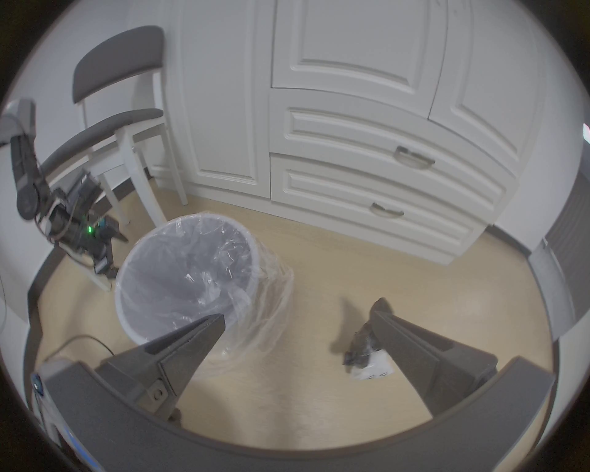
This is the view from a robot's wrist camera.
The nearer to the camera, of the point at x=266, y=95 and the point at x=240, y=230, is the point at x=240, y=230.
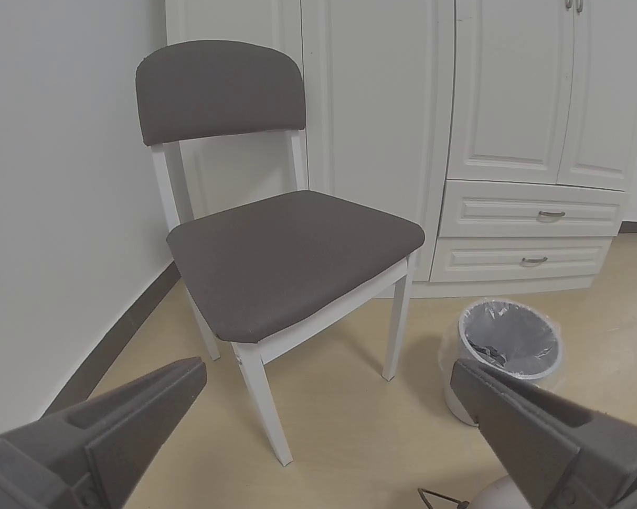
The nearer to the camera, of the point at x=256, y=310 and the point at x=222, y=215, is the point at x=256, y=310.
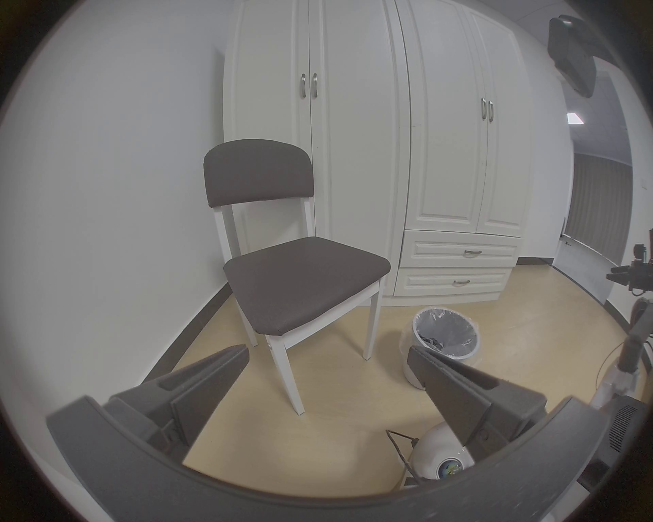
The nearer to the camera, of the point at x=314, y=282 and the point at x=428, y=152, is the point at x=314, y=282.
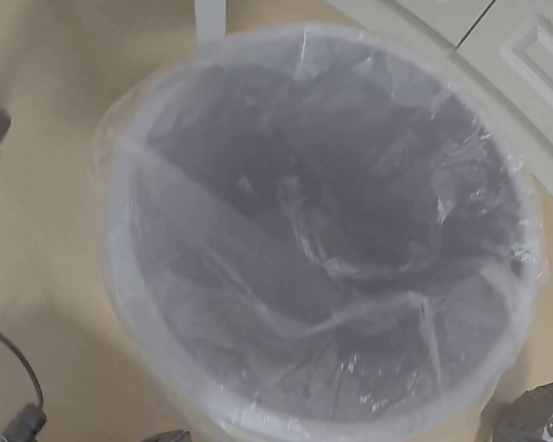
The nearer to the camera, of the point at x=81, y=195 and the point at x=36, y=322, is the point at x=36, y=322.
